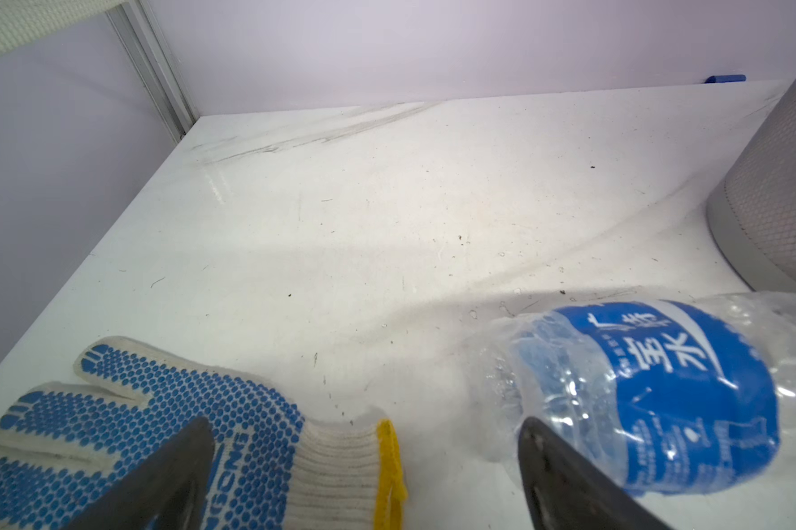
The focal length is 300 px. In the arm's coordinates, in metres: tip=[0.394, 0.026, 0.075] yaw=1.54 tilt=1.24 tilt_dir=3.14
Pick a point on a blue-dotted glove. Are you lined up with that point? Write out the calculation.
Blue-dotted glove: pixel (302, 478)
Going straight down, the gripper lands at: (375, 475)
Gap right in the picture ≈ -0.032 m
Gap up in the picture ≈ 0.000 m
Picture right, in the arm's axes = (cos(yaw), sin(yaw)) = (cos(1.54), sin(1.54)) = (0.031, 1.000)
Picture up, in the arm's axes = (-sin(yaw), cos(yaw)) = (-1.000, 0.031)
Move = gap right × picture right + gap up × picture up = -0.032 × (0.031, 1.000) + 0.000 × (-1.000, 0.031) = (-0.001, -0.032) m
Goal = tip + move = (0.394, 0.026) + (-0.001, -0.032) = (0.393, -0.006) m
Length of the move = √((-0.001)² + (-0.032)²) = 0.032 m
Lined up (within 0.02 m)? 0.032 ≥ 0.02, so no
